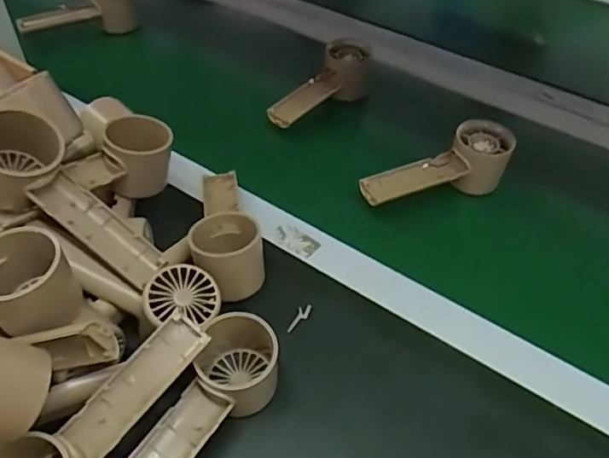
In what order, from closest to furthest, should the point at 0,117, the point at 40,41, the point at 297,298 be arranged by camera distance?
the point at 0,117
the point at 297,298
the point at 40,41

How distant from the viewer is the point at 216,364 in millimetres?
408

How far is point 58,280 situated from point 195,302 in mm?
106

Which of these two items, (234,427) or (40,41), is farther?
(40,41)

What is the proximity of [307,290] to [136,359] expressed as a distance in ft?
0.52

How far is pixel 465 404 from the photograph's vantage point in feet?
1.29

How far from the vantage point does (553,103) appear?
681 mm

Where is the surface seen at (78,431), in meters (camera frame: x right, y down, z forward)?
(-0.141, 0.126, 0.331)

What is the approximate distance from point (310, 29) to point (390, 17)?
213 mm

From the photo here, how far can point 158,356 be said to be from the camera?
1.171 ft

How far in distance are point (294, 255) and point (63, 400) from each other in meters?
0.22

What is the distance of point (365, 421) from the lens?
0.39m

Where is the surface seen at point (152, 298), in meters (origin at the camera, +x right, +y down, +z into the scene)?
(-0.108, 0.050, 0.378)

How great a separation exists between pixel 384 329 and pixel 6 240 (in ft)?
0.94

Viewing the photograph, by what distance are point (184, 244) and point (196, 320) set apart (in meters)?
0.08

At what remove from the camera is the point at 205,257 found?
0.41 metres

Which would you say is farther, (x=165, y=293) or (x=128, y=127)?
(x=128, y=127)

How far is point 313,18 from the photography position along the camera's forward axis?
875mm

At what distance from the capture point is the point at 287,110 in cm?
59.1

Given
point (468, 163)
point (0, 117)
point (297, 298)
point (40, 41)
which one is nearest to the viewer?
point (0, 117)

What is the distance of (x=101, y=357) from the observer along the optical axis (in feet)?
1.10

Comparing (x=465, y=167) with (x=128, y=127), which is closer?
(x=128, y=127)

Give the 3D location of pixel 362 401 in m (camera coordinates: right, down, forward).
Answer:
(0.044, 0.130, 0.402)
